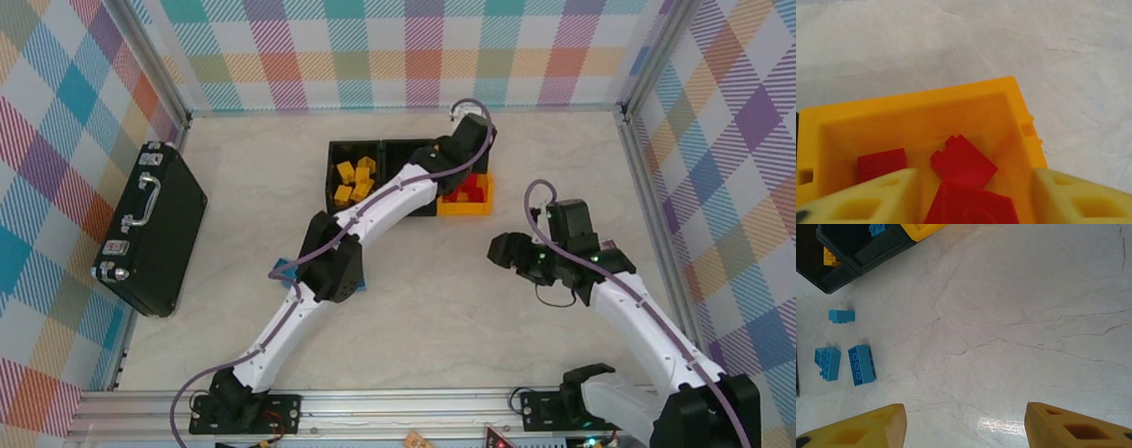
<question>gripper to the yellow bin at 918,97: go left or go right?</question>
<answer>left</answer>
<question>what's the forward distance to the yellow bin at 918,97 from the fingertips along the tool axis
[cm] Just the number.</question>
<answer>6.0</answer>
